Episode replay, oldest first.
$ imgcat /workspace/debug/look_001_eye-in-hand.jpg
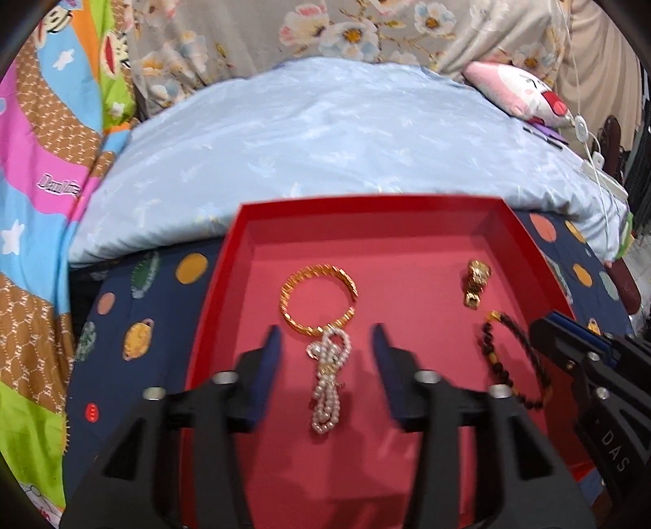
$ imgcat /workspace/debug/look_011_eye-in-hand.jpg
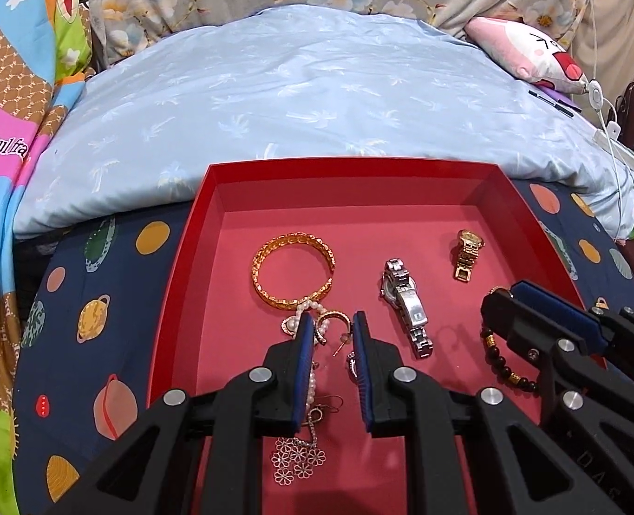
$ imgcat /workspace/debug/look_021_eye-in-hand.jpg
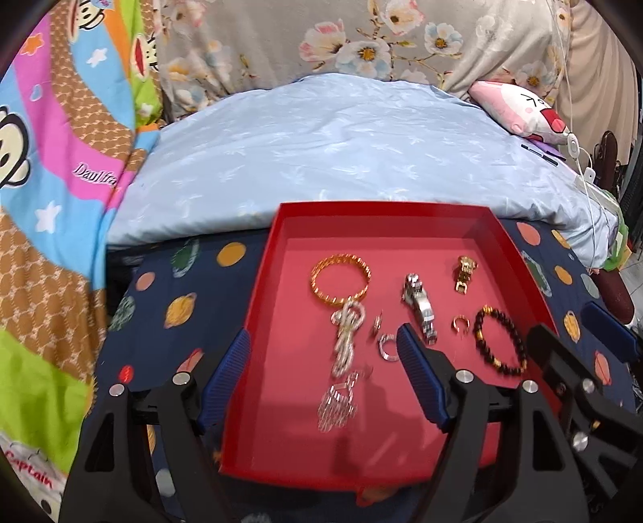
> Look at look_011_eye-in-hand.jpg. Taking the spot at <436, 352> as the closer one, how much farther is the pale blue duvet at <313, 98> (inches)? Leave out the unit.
5.4
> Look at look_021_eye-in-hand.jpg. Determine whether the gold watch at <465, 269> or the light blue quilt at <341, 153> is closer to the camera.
gold watch
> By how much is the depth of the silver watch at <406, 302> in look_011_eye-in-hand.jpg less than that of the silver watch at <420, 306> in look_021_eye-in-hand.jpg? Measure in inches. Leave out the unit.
1.2
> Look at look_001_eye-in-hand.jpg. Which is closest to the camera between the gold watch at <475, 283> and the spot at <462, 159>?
gold watch at <475, 283>
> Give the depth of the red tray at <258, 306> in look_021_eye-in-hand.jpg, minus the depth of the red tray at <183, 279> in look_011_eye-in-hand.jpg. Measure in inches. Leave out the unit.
1.1
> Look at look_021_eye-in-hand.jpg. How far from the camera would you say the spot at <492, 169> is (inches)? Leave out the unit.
13.5
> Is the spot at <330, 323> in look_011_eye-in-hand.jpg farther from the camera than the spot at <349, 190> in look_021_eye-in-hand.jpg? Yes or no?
no
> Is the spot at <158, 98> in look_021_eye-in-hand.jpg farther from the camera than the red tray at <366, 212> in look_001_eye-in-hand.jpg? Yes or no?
yes
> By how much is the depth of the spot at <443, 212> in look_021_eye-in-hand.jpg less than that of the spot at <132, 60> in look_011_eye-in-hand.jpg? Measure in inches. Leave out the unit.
9.8
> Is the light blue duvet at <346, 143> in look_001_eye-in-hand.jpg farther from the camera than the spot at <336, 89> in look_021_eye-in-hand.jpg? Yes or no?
no
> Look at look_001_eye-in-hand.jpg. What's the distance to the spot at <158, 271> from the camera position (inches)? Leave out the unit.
8.7
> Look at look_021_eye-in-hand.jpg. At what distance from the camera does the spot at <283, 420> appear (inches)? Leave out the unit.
5.9
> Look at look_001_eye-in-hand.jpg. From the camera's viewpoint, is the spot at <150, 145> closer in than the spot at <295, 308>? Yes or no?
no
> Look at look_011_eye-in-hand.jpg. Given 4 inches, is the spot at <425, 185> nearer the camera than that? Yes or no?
no
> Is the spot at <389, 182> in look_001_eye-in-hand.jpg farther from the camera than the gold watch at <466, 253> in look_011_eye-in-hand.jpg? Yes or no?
yes
